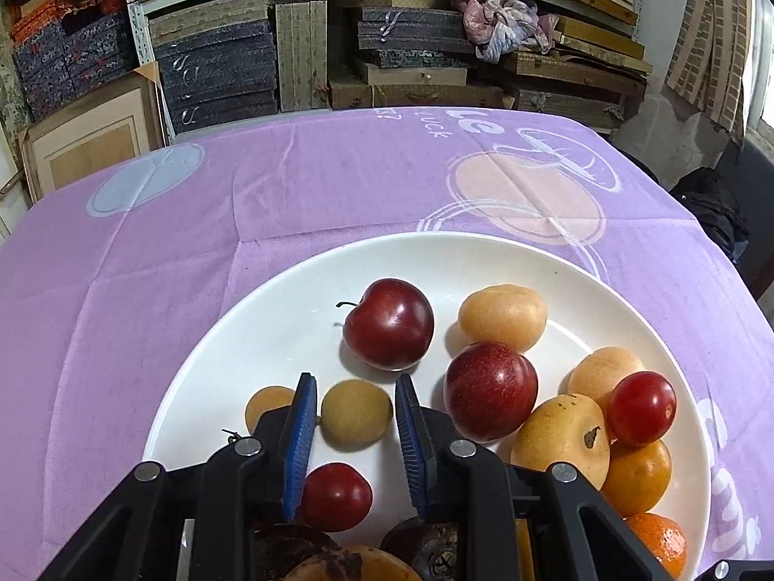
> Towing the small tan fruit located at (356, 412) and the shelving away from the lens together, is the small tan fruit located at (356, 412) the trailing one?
yes
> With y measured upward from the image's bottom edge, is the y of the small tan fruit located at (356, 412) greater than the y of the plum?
no
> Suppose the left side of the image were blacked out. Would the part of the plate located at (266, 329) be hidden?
yes
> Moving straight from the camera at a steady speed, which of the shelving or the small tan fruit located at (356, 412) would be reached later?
the shelving
